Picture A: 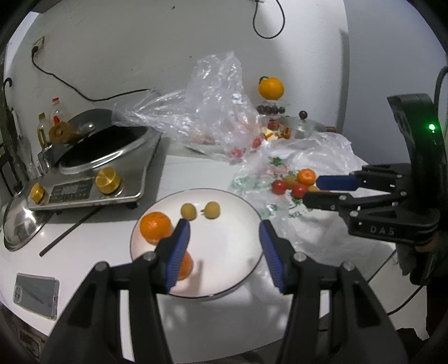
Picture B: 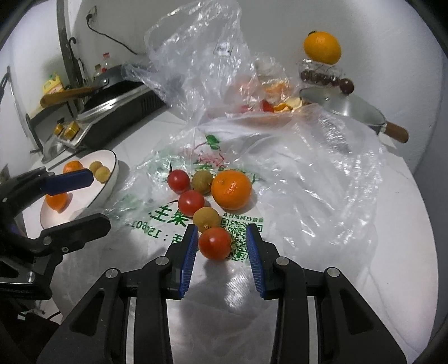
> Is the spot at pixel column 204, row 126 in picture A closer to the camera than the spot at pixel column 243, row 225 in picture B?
no
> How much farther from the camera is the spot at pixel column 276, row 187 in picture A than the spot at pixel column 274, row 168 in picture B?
124 millimetres
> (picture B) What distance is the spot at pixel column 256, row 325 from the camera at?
about 95 millimetres
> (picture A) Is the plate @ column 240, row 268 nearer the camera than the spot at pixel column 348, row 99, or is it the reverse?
the plate @ column 240, row 268
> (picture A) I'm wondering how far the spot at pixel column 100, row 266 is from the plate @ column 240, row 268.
about 157 millimetres
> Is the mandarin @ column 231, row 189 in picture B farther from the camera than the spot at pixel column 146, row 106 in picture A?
no
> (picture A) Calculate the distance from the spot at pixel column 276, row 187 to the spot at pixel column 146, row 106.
about 418 millimetres
